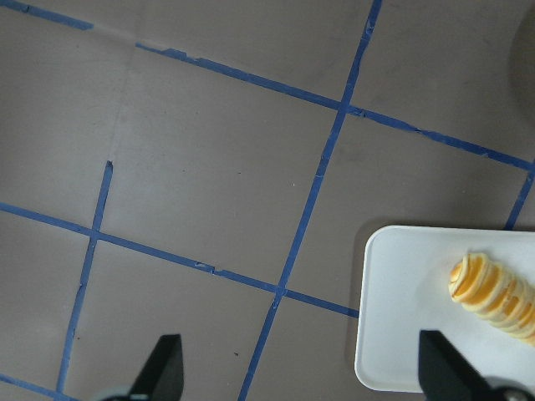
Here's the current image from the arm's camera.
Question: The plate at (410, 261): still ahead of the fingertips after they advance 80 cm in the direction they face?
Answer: Nope.

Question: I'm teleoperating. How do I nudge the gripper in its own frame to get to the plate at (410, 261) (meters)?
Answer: It's 0.156 m right, 0.047 m down and 0.310 m forward.

